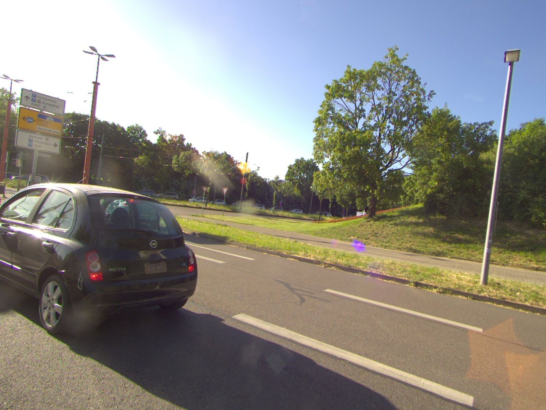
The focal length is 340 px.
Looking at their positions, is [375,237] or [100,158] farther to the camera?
[100,158]

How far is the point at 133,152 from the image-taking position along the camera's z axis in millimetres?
68450

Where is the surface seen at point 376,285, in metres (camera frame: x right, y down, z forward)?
(2.67, 2.00, 8.47)

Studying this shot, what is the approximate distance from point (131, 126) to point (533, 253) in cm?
7716

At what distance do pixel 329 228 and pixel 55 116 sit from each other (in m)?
19.3

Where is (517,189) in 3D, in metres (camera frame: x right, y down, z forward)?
(13.57, -0.82, 18.12)

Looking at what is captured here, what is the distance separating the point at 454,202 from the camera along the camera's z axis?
65.8ft

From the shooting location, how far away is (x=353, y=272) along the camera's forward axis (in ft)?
32.8

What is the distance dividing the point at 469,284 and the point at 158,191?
237ft

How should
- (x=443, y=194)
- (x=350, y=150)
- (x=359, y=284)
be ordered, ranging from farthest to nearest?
(x=443, y=194) → (x=350, y=150) → (x=359, y=284)

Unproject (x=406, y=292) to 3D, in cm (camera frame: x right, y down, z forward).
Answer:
(327, 206, 804)

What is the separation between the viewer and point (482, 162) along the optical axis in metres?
22.6

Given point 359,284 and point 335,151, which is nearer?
point 359,284

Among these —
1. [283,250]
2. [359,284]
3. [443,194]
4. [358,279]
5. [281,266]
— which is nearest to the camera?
[359,284]

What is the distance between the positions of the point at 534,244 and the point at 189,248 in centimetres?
1713

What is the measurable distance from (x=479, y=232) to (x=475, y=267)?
6077 mm

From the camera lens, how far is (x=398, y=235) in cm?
1931

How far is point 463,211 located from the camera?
19.8m

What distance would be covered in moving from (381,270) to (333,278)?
6.97ft

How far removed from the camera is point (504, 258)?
14345mm

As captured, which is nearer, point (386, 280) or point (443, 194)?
point (386, 280)

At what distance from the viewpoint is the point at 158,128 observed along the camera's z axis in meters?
76.5

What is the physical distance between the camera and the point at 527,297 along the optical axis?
7.99m
